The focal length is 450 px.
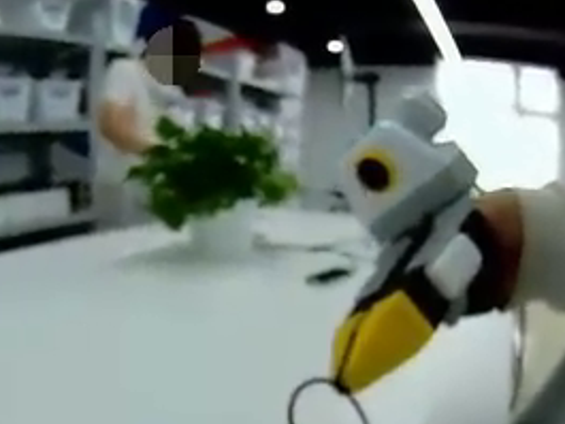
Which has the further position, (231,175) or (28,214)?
(28,214)

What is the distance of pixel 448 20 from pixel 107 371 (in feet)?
15.82

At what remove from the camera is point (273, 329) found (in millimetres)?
534

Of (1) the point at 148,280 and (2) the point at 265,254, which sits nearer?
(1) the point at 148,280

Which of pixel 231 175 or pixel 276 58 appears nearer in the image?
pixel 231 175

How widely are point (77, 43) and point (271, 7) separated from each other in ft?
8.61

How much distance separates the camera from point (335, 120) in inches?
208.05

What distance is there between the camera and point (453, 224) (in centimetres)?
23.4

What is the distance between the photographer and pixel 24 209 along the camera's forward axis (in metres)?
2.38

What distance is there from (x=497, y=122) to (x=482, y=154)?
16.14 inches

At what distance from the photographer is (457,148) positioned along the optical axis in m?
0.27

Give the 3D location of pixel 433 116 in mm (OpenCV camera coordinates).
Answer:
(93, -63, 269)

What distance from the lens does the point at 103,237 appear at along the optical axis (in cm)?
129.2

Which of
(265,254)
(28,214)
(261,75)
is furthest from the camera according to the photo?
(261,75)

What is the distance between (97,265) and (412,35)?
491.3 cm

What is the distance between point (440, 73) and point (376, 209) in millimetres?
5133

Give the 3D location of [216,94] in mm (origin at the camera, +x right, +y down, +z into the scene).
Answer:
(-539, -1031, 3825)

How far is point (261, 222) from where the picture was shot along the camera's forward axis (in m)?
1.55

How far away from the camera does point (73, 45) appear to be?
7.827 ft

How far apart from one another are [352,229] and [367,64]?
168.52 inches

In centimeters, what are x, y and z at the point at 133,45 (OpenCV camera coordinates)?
(-94.5, -117.0, 281.9)

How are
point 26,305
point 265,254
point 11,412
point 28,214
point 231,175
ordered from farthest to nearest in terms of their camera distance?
1. point 28,214
2. point 265,254
3. point 231,175
4. point 26,305
5. point 11,412

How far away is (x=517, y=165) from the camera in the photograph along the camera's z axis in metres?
4.40
